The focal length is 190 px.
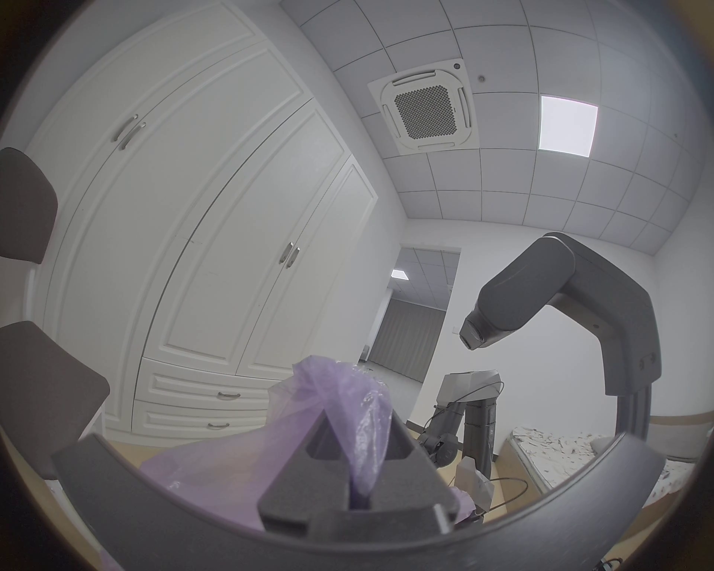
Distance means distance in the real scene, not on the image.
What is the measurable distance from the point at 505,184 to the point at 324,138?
209.3 centimetres

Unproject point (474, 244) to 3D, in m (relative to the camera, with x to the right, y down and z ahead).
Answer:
(1.644, -0.589, 2.393)

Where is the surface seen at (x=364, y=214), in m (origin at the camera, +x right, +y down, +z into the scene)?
(0.057, -0.483, 1.253)

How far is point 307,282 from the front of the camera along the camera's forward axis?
0.989 m

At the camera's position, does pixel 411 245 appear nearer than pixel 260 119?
No

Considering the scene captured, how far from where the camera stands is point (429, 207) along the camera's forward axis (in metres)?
2.714

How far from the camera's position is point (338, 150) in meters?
0.950

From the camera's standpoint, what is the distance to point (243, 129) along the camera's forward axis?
54.5 centimetres

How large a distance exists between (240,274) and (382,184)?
2.241 m

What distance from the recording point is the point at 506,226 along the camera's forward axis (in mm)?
2218

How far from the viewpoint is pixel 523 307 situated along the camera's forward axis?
3.85 inches

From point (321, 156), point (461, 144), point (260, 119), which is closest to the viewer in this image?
point (260, 119)

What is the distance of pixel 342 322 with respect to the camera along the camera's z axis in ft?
7.243

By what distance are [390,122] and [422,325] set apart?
620.2 cm

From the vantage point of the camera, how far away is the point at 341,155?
0.974m

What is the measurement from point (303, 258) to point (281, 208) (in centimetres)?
26.7

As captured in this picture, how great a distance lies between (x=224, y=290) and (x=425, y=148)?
228.7cm

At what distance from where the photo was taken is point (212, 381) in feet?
2.087

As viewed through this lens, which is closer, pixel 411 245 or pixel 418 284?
pixel 411 245

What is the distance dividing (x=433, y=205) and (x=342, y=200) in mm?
2105

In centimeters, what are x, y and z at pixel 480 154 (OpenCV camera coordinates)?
(129.3, -137.5, 154.1)

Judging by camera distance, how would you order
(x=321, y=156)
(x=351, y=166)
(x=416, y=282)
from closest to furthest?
(x=321, y=156)
(x=351, y=166)
(x=416, y=282)

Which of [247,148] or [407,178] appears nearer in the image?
[247,148]
